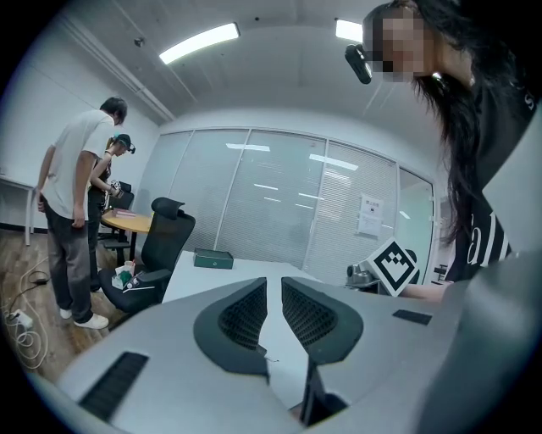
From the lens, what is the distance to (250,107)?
1.649 meters

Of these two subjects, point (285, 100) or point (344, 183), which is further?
point (285, 100)

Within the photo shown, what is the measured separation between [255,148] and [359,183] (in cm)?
136.8

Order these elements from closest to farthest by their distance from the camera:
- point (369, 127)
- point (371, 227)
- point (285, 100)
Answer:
point (371, 227) → point (369, 127) → point (285, 100)

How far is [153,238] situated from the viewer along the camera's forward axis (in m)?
0.841

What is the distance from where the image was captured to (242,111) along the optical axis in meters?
1.653

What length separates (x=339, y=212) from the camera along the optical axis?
52.37 inches

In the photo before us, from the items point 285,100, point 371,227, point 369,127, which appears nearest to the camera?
point 371,227

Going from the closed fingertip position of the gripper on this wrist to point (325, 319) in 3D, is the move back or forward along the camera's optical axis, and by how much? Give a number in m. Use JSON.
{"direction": "back", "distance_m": 0.048}

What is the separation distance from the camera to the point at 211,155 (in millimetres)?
1607

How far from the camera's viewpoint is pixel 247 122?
1.613 meters

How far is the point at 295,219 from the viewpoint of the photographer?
1376mm

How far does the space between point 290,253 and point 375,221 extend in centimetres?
107.5

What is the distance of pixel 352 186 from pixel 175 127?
310.3cm

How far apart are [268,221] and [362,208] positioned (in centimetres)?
109.3

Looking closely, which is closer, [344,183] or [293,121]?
[344,183]

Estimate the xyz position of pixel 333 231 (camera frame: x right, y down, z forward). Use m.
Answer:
(0.684, 0.178, 1.315)

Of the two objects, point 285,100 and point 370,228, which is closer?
point 370,228

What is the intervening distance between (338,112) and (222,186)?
2012 mm

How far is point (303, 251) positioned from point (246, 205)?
2.677ft

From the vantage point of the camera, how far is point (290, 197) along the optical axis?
1413 millimetres

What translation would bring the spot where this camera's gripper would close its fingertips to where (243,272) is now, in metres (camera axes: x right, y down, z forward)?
(-0.182, 0.309, 0.654)

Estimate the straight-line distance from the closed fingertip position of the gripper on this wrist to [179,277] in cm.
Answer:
59.6

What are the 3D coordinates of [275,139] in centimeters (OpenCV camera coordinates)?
(6.3, -99.5, 152.3)

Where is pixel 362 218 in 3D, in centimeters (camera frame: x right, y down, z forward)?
(105.6, 3.1, 128.4)

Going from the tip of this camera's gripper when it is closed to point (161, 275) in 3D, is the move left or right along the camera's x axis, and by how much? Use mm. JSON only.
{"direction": "left", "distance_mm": 653}

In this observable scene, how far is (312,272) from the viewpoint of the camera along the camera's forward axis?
4.215 ft
